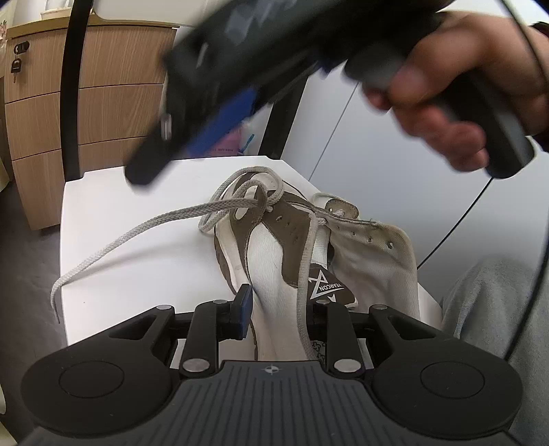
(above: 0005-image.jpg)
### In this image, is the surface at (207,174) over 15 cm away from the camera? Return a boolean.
true

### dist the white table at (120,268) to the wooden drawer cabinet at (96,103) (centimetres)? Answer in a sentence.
I get 48.3 cm.

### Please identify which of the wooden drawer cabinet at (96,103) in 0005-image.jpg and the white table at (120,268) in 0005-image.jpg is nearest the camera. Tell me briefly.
Should be the white table.

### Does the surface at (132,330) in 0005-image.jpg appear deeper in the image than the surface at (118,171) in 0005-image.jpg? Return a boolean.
false

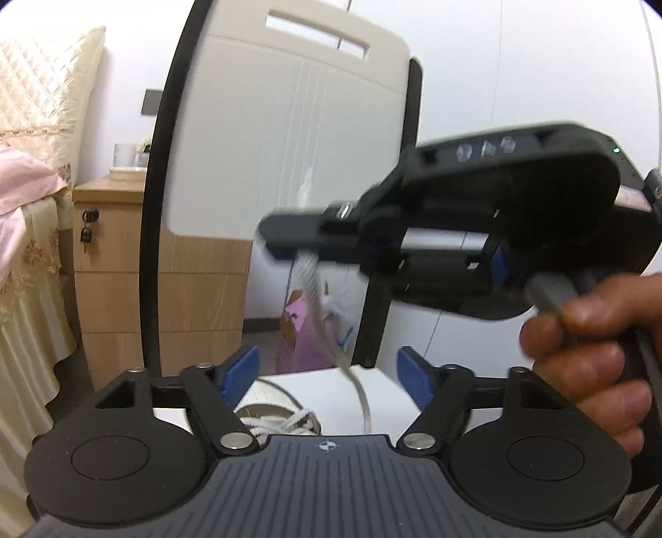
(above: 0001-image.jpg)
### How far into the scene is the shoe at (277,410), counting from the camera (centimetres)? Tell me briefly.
Around 24.5 cm.

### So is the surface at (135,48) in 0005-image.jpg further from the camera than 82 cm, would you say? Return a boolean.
false

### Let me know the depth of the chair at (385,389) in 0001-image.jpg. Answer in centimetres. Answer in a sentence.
It's 41.9 cm away.

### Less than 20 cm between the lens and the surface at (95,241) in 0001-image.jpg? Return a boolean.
false

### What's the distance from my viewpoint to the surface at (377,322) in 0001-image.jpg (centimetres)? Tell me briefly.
Somewhere near 46.0 cm.

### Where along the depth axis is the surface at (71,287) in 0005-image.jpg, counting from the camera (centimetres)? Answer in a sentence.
The depth is 15.4 cm.

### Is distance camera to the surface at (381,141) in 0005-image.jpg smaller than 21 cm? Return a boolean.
false

